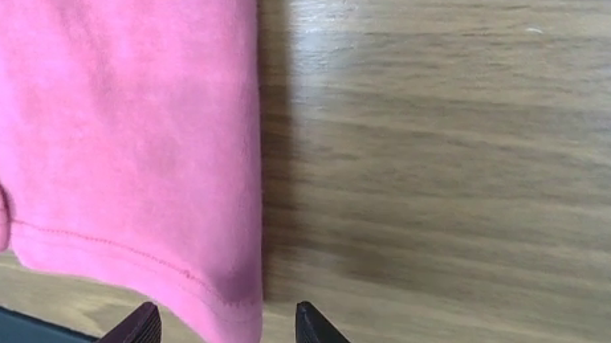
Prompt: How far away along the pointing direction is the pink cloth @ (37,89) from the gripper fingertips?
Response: 63 millimeters

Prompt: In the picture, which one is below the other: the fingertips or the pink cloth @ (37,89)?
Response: the fingertips

